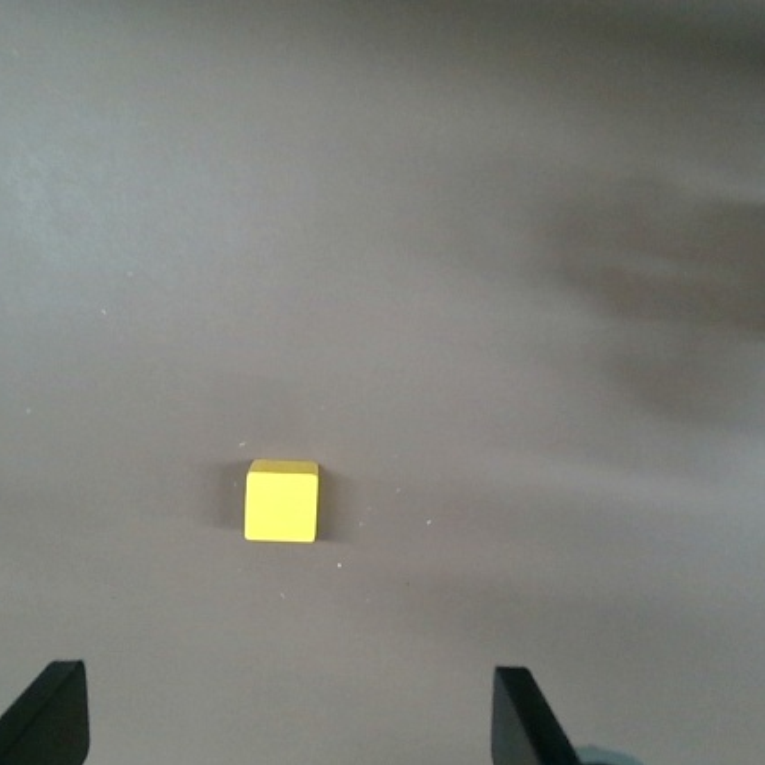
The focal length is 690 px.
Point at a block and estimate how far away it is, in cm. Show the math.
Location: (279, 487)
Edge pixels: (245, 499), (316, 503)
Apparent size = √((316 - 245)² + (503 - 499)²) = 71 px
True size ≈ 5.0 cm
Distance = focal length · true size / apparent size = 690 · 5.0 / 71 = 48.6 cm
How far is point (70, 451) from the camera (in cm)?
52.8
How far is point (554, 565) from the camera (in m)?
0.543
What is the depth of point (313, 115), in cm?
49.5
